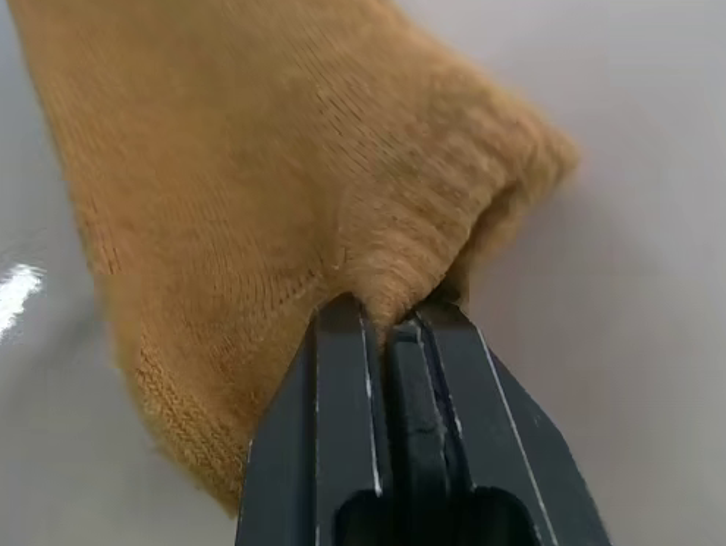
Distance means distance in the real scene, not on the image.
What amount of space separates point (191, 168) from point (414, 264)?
0.06m

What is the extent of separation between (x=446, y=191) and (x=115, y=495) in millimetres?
80

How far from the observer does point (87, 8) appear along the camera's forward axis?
134mm

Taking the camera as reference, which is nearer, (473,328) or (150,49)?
(473,328)

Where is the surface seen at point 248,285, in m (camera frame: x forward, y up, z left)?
(0.104, -0.002, 0.021)

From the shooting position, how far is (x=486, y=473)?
0.195ft

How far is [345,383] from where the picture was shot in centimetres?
6.8

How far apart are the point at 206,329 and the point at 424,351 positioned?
1.75 inches

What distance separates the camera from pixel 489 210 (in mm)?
93

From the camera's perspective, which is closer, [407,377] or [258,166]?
[407,377]

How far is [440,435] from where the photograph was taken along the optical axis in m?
0.07

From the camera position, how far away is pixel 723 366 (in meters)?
0.11

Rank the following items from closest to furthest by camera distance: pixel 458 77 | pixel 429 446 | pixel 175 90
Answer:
pixel 429 446, pixel 458 77, pixel 175 90

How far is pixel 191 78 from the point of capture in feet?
0.41

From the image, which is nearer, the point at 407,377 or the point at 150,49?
the point at 407,377

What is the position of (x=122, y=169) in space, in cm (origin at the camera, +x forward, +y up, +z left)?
(11.7, 2.2, 5.0)

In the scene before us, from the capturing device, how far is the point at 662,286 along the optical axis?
0.11 metres

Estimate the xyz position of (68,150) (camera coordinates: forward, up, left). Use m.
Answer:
(0.122, 0.027, 0.065)

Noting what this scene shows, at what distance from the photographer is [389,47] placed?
0.11 metres

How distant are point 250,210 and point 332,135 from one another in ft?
0.07

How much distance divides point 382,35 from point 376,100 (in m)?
0.01

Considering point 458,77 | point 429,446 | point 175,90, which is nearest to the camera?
point 429,446

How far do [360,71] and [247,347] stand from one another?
2.14 inches
